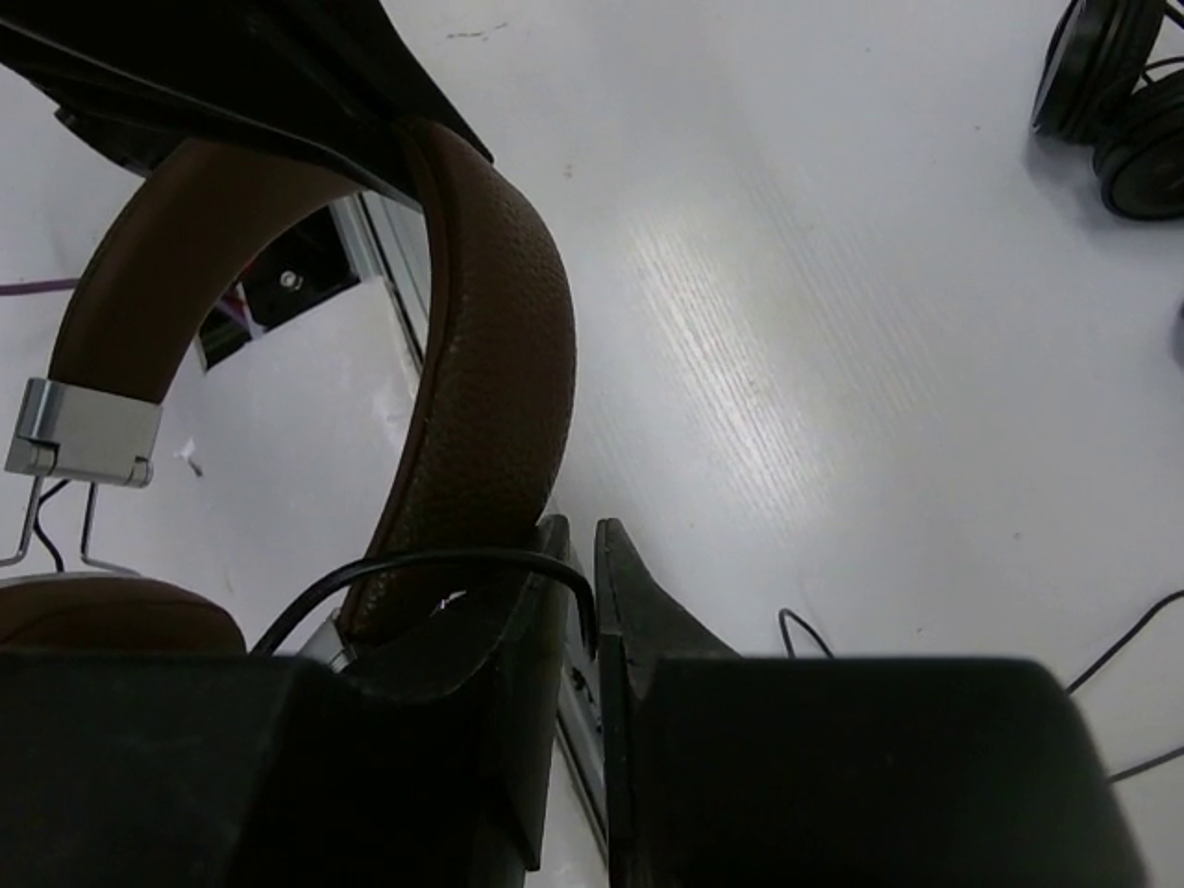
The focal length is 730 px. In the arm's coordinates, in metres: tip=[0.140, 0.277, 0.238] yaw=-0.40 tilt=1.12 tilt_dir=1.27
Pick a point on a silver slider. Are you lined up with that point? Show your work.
Silver slider: at (84, 439)
Going straight down, the gripper lands at: (579, 531)
Offset right in the picture ≈ -0.139 m
Offset up in the picture ≈ 0.029 m
Picture right, in the arm's axes = (cos(yaw), sin(yaw)) = (cos(-0.40), sin(-0.40)) = (0.921, -0.389)
Picture up, in the arm's axes = (-sin(yaw), cos(yaw)) = (0.389, 0.921)
Move = offset right * picture right + offset up * picture up = -0.139 * (0.921, -0.389) + 0.029 * (0.389, 0.921) = (-0.117, 0.081) m
Goal = tip + move = (0.140, 0.277) + (-0.117, 0.081) = (0.023, 0.358) m
Length of the move = sqrt((-0.117)^2 + 0.081^2) = 0.142 m
Lined up (within 0.02 m)? 0.142 >= 0.02, so no
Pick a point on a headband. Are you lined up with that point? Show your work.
Headband: at (485, 370)
Going straight down, the gripper lands at: (579, 531)
Offset right in the picture ≈ -0.005 m
Offset up in the picture ≈ 0.022 m
Picture right, in the arm's axes = (cos(yaw), sin(yaw)) = (cos(-0.40), sin(-0.40)) = (0.921, -0.389)
Picture up, in the arm's axes = (-sin(yaw), cos(yaw)) = (0.389, 0.921)
Move = offset right * picture right + offset up * picture up = -0.005 * (0.921, -0.389) + 0.022 * (0.389, 0.921) = (0.004, 0.022) m
Goal = tip + move = (0.140, 0.277) + (0.004, 0.022) = (0.144, 0.299) m
Length of the move = sqrt(0.004^2 + 0.022^2) = 0.022 m
Lined up (within 0.02 m)? 0.022 >= 0.02, so no
